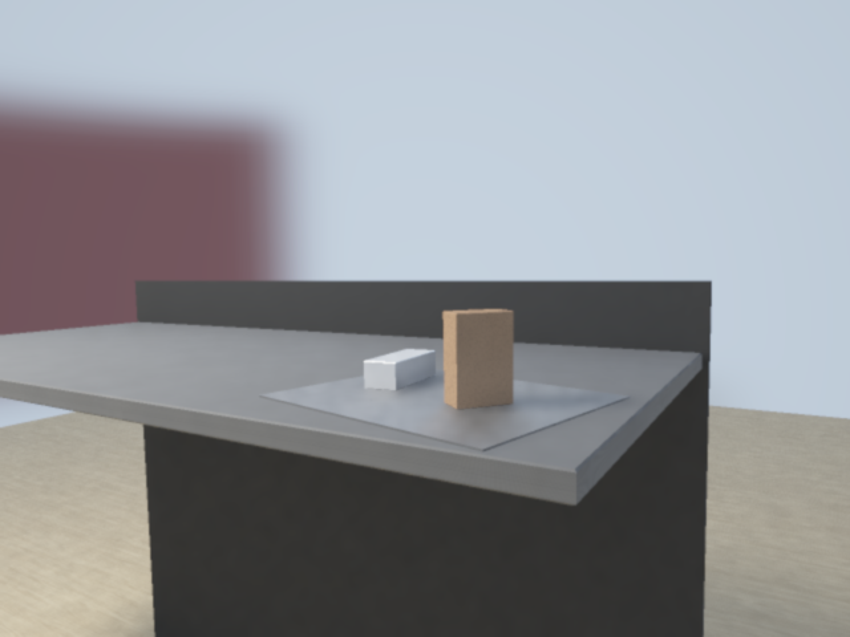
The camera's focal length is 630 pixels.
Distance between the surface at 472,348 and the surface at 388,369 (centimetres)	14 cm
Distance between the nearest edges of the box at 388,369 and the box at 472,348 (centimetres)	9 cm
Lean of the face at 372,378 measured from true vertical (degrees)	0 degrees
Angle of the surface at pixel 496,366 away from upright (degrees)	0 degrees
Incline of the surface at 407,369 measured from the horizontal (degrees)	90 degrees
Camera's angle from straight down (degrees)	85 degrees
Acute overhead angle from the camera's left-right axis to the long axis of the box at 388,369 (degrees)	64 degrees
